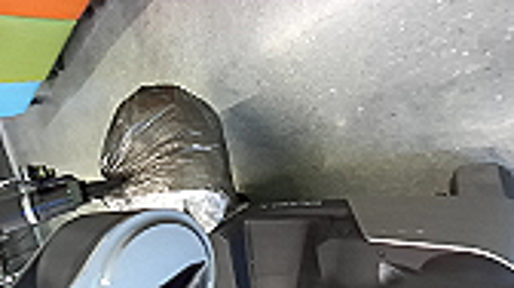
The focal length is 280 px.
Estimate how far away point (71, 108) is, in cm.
153.3
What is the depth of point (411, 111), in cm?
52.0
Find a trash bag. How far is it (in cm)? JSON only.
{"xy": [163, 154], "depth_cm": 50.3}
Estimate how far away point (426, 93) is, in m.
0.499
